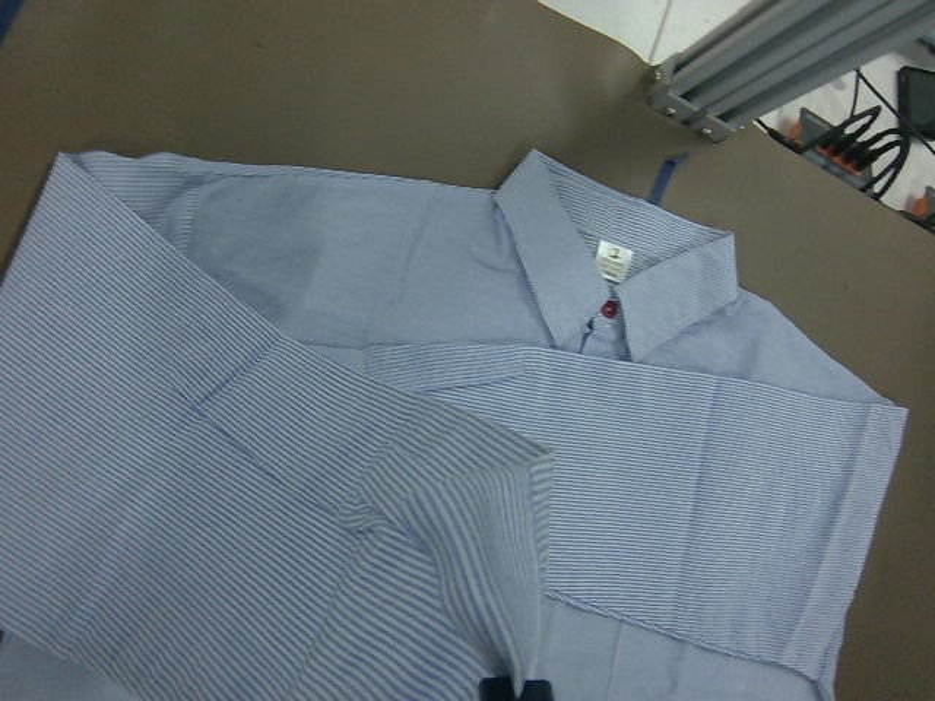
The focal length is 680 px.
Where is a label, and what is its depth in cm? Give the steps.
Pixel: (611, 256)
Opposite edges: (606, 280), (617, 245)
Span in the image = √((617 - 606)² + (280 - 245)²) = 37 px
Physical span ≈ 2.5 cm
Distance from the camera = focal length · physical span / span in the image = 680 · 2.5 / 37 = 45.9 cm
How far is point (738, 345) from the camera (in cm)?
49.8
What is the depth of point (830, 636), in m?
0.50
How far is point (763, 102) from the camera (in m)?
0.43
